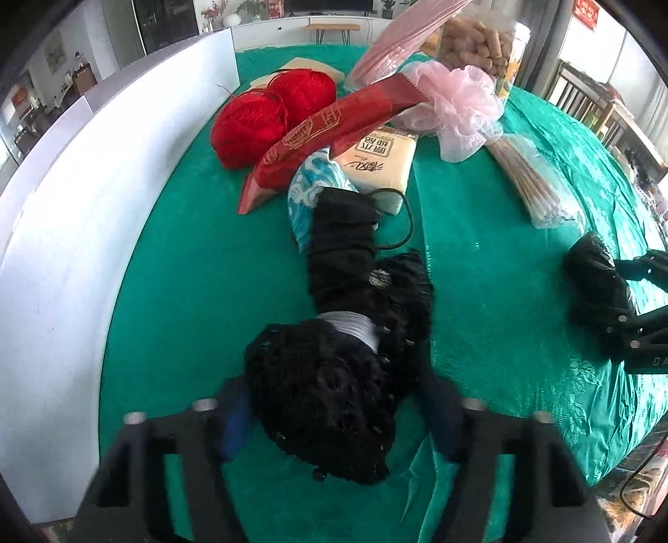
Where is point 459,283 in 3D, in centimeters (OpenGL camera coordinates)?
(7.0, 0.2, -13.7)

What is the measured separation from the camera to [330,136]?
11.5 cm

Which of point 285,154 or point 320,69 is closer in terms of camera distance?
point 285,154

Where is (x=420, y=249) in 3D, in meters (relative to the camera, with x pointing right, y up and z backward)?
(0.049, 0.023, -0.146)

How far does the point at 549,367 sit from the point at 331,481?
14.3 centimetres

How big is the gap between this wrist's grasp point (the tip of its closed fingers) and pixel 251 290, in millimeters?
57

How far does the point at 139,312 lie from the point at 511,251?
0.249m

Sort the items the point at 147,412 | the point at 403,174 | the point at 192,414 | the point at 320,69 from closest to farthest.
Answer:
1. the point at 192,414
2. the point at 147,412
3. the point at 403,174
4. the point at 320,69

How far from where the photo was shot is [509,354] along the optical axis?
0.119 meters

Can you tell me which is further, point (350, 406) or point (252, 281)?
point (252, 281)

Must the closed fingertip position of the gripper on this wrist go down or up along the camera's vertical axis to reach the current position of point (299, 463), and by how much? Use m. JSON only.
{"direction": "down", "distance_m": 0.047}

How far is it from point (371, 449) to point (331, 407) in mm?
22

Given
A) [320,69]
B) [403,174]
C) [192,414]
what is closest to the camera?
[192,414]

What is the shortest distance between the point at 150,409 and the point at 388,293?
0.140 m

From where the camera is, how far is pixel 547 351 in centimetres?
11.9

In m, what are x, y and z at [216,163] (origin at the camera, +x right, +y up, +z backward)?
(-0.099, 0.101, -0.176)

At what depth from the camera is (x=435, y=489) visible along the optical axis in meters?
0.091

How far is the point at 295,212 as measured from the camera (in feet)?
0.406

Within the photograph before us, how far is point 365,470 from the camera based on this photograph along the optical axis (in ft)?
0.235

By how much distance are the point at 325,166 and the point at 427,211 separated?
7.8 cm

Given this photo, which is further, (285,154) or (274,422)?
(285,154)

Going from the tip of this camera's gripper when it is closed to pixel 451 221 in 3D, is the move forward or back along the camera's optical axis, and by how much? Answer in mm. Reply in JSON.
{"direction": "forward", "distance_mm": 25}

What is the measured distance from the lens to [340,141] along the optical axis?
118 mm

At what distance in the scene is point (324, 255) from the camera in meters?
0.107

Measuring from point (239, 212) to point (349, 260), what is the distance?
3.61 inches

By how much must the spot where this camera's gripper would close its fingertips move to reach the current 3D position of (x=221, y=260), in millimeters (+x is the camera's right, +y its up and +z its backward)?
(-69, 51, -9)

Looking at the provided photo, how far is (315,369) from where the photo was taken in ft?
0.263
